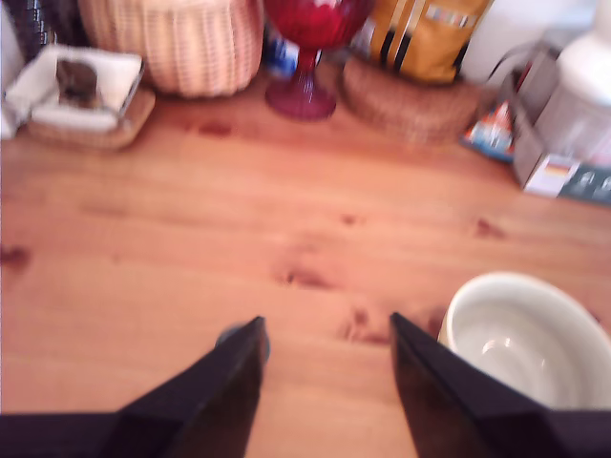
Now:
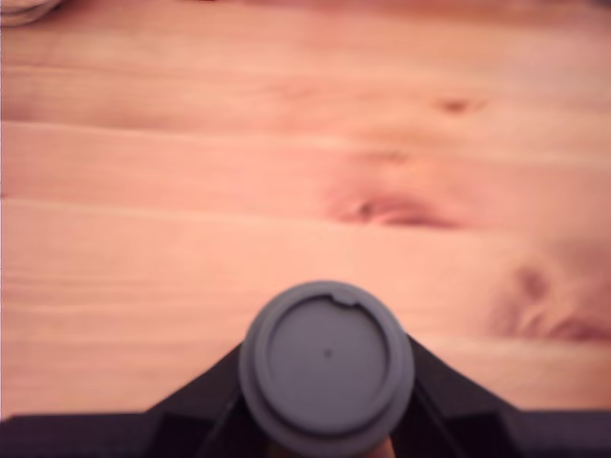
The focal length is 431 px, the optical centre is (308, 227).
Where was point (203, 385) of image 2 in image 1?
on the gripper
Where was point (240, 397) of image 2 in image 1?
on the gripper
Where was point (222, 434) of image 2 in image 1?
on the gripper
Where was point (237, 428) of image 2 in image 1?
on the gripper
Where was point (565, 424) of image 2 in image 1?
on the gripper
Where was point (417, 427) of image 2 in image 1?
on the gripper
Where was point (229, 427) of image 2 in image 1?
on the gripper
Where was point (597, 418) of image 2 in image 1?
on the gripper
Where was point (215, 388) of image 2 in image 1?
on the gripper
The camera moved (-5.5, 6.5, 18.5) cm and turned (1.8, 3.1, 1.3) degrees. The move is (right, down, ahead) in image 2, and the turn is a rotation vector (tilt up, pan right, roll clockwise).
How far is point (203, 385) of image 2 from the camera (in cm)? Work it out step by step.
In image 1: it moves with the camera, so can't triangulate
Depth by eye ~ 9.0 cm
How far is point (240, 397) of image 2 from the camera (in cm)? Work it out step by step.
In image 1: it moves with the camera, so can't triangulate
Depth by eye ~ 8.8 cm
